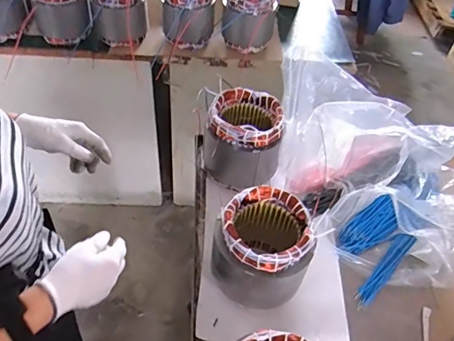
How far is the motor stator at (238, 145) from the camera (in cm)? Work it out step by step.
Edges: (241, 87), (241, 190)
Physical size ≈ 20.7 cm
Size in the image = 190 − 87 = 103 px
Focal length ≈ 430 px
Distance from the camera = focal length × physical size / size in the image = 430 × 20.7 / 103 = 86.4 cm
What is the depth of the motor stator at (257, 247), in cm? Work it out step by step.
Edges: (264, 185), (264, 308)
Physical size ≈ 19.6 cm
Size in the image = 308 − 185 = 123 px
Distance from the camera = focal length × physical size / size in the image = 430 × 19.6 / 123 = 68.5 cm
